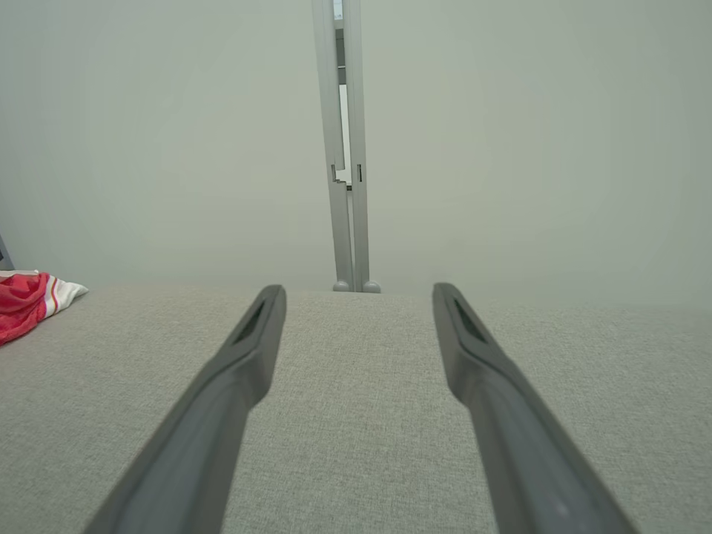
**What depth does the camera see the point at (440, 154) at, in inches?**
around 27.9 in

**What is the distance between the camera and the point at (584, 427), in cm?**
around 27.8 cm

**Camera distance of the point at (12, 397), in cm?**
around 33.4 cm

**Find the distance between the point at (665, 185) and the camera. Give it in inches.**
around 25.9 in

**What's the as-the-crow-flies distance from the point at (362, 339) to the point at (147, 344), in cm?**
around 24.4 cm

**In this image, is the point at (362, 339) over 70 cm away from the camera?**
no

